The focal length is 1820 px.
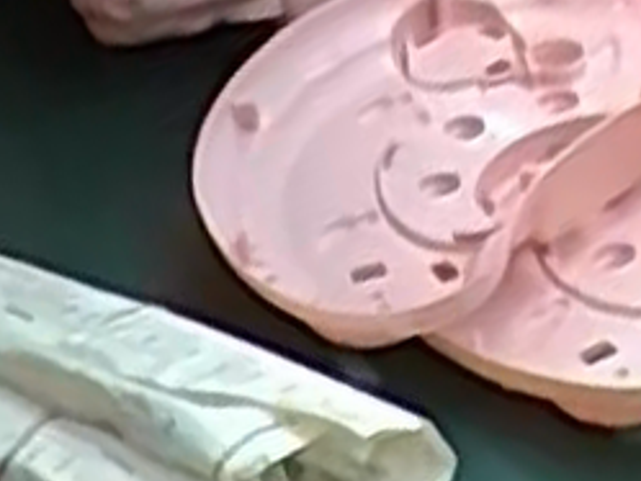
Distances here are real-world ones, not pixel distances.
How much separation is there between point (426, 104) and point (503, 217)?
0.349 ft

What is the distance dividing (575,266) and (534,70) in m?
0.135

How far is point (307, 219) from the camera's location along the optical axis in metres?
0.861

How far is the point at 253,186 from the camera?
0.884 meters

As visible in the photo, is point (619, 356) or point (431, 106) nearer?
point (619, 356)

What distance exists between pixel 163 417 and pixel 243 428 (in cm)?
3.1

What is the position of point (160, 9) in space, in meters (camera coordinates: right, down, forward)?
(-0.089, -0.129, 1.025)

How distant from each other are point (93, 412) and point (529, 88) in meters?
0.356

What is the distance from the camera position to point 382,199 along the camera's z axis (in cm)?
88.3

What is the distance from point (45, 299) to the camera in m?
0.777

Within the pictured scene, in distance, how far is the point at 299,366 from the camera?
2.425 ft

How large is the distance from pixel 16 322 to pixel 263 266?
0.449 ft

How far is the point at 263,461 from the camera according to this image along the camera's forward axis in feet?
2.191

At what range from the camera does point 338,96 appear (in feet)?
3.074

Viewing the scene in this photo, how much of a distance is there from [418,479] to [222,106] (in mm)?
259

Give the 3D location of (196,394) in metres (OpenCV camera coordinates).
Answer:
(-0.048, 0.060, 0.700)

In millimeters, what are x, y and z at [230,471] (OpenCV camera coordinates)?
(-33, 84, 656)

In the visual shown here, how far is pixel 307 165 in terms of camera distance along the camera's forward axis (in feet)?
2.991

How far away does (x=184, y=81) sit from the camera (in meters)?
1.106
